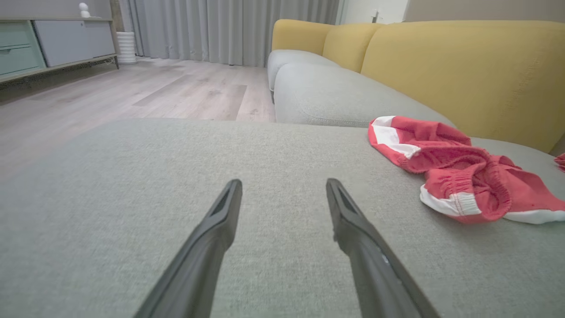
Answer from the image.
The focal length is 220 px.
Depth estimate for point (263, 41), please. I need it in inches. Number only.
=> 128.8
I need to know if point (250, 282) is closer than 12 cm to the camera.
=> No.
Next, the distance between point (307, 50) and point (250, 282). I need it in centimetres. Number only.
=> 286.6
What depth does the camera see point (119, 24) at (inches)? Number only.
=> 99.5
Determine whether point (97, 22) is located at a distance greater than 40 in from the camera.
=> Yes.
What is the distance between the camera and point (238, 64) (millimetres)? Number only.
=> 3393
